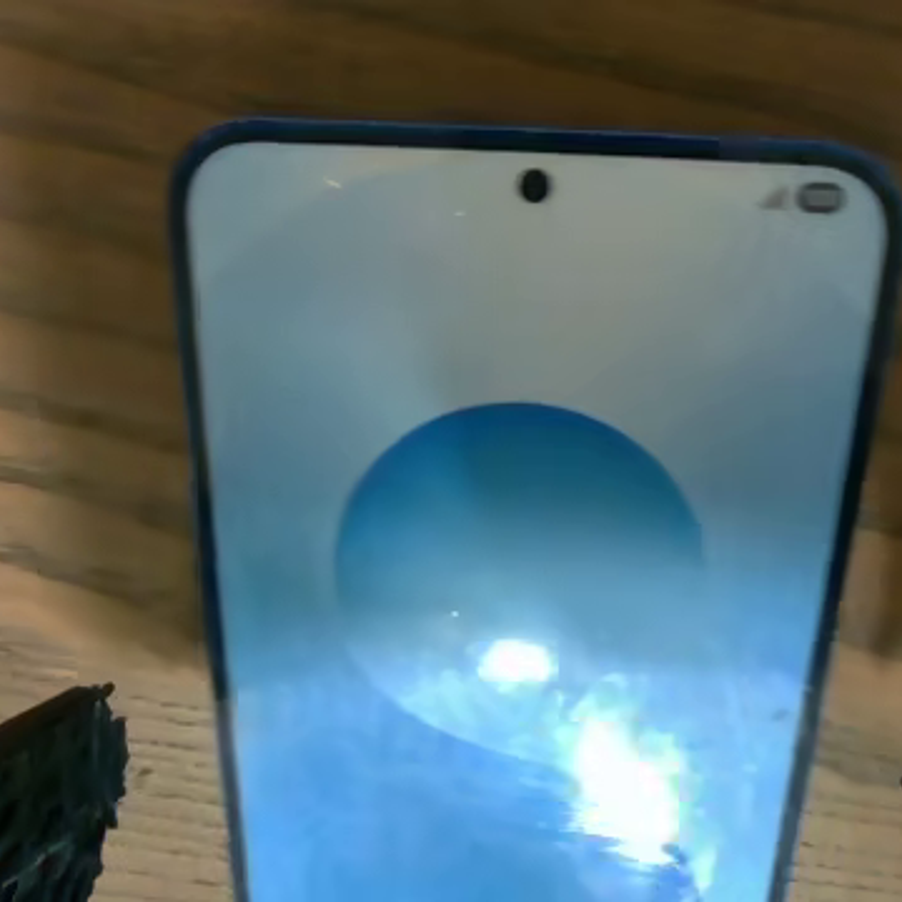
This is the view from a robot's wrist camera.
the phone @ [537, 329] horizontal offset from tool tip (m): 0.002 right
gripper-frame vertical shift to the phone (m): 0.046 up
